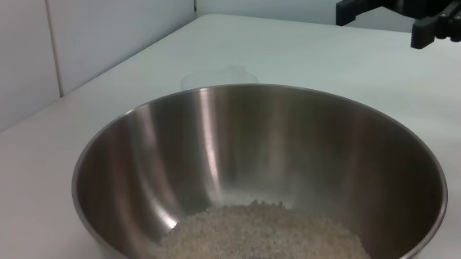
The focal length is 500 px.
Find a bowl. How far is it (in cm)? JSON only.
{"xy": [204, 127], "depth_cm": 40.1}
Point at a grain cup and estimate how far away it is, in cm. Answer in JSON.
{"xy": [219, 75], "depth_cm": 65.2}
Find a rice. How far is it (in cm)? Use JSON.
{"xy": [265, 237], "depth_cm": 36.3}
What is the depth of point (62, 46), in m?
0.589
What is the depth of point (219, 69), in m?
0.670
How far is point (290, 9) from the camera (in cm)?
88.0
